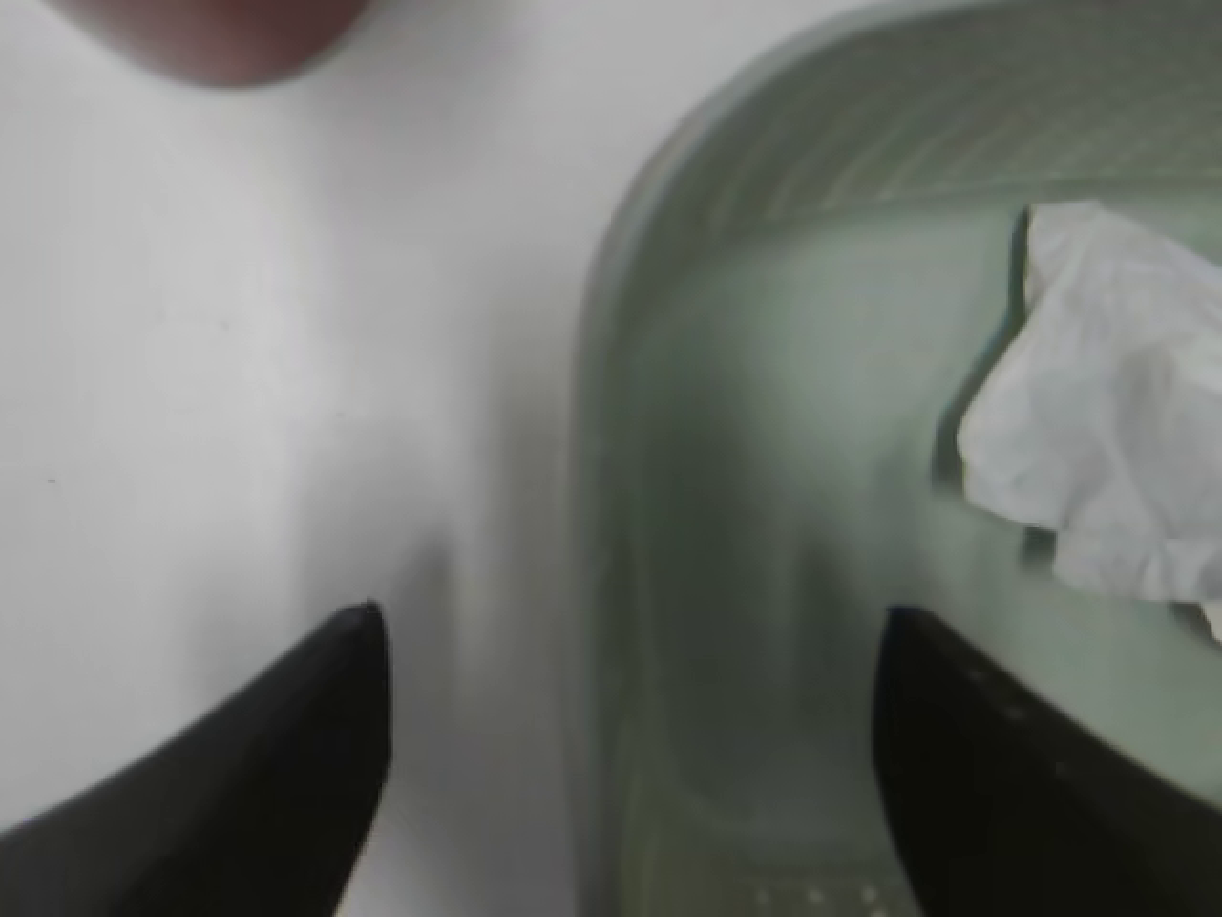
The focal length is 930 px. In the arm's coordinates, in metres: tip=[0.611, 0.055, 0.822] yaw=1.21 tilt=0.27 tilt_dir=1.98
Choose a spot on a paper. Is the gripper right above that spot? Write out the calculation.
Paper: pixel (1127, 440)
Going straight down, the gripper lands at: (579, 571)
Gap right in the picture ~ 0.082 m
Gap up in the picture ~ 0.028 m
Picture right, in the arm's axes = (cos(yaw), sin(yaw)) = (cos(1.21), sin(1.21)) = (0.353, 0.936)
Picture up, in the arm's axes = (-sin(yaw), cos(yaw)) = (-0.936, 0.353)
Move = gap right * picture right + gap up * picture up = 0.082 * (0.353, 0.936) + 0.028 * (-0.936, 0.353) = (0.003, 0.087) m
Target = tip + move = (0.611, 0.055) + (0.003, 0.087) = (0.614, 0.142) m
Distance to move = sqrt(0.003**2 + 0.087**2) = 0.087 m
Lined up (within 0.02 m)? 0.087 >= 0.02, so no
